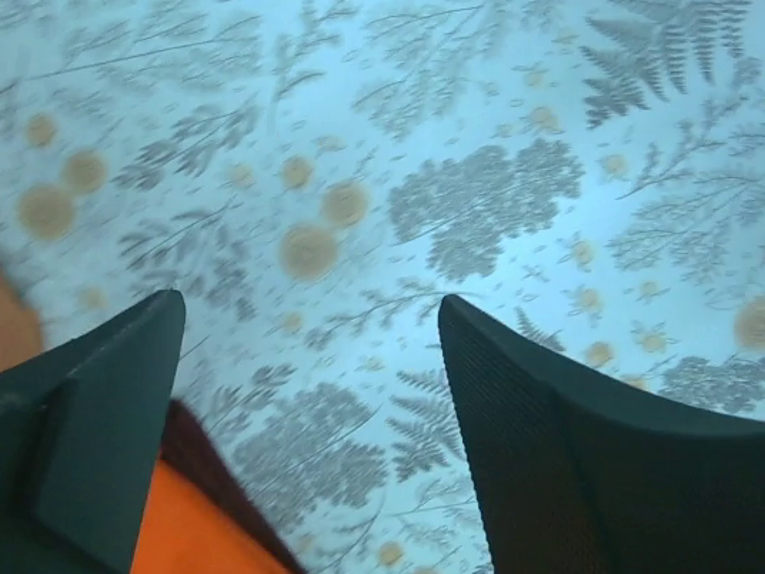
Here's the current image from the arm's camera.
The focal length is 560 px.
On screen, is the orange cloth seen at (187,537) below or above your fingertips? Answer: Below.
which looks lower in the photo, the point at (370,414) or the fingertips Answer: The point at (370,414).
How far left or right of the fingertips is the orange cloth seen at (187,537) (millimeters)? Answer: 82 mm to the left.
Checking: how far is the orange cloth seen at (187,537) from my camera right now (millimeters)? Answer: About 374 mm.
